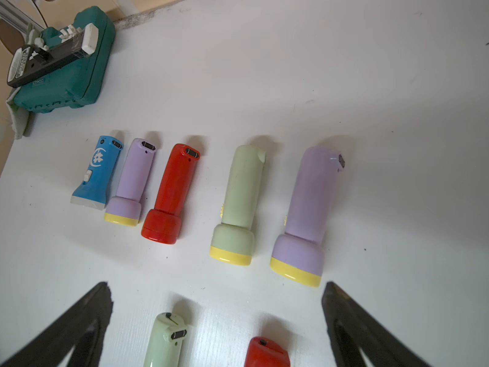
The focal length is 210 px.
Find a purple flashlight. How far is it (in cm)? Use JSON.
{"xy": [298, 253], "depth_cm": 18.4}
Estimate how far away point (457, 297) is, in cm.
16.2
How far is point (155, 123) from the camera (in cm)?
34.4
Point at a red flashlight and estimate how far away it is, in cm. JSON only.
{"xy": [161, 227], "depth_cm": 25.5}
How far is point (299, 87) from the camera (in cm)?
25.7
